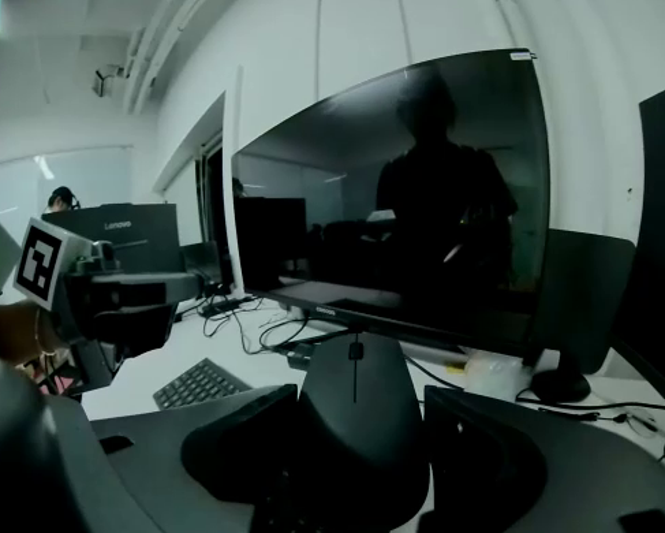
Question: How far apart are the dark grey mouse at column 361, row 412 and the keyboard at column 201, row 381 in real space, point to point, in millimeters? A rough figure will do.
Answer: 369 mm

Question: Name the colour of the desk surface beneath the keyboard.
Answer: white

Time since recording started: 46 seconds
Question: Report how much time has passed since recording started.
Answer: 46 seconds have passed since recording started.

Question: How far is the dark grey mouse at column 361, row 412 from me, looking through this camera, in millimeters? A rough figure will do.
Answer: 75 mm

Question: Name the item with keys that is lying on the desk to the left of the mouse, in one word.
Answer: keyboard

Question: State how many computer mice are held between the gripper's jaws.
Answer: There is one mouse between the jaws.

